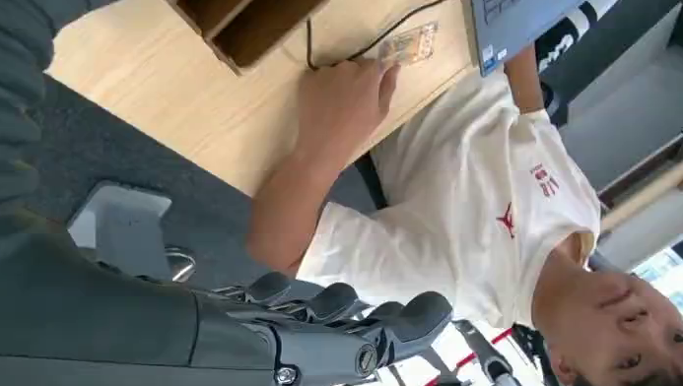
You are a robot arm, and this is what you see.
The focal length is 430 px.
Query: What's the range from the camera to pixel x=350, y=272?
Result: about 25.0 inches
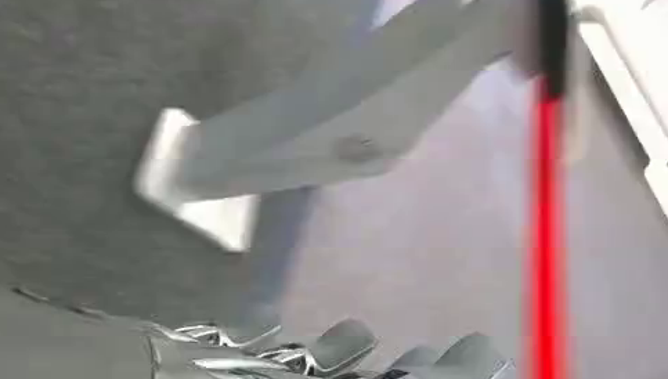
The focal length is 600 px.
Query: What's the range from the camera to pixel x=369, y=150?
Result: about 48.6 inches
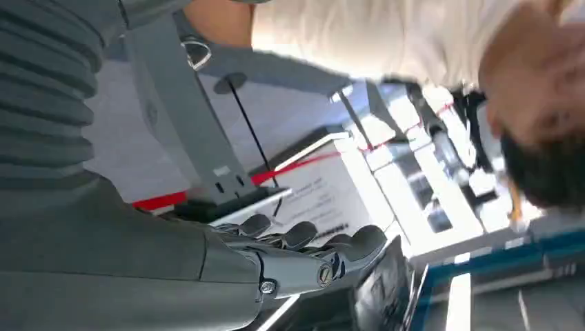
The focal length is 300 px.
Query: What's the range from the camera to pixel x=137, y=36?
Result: about 48.2 inches
